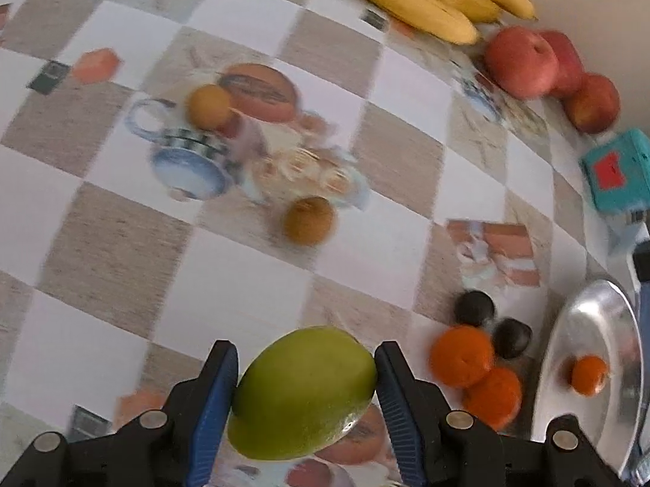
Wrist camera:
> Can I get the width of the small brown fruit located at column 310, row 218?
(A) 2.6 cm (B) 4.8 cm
A
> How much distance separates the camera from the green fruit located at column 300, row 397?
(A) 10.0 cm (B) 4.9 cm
A
